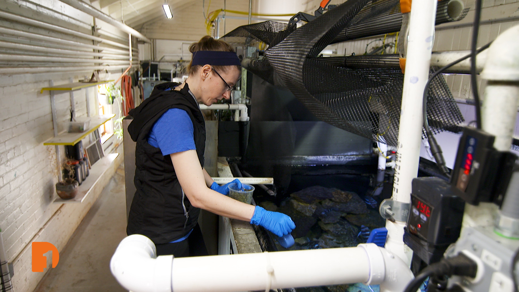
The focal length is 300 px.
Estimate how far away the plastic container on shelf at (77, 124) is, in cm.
343.4
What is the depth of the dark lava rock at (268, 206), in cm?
297.7
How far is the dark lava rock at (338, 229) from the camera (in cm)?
275.0
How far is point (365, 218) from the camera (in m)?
2.932
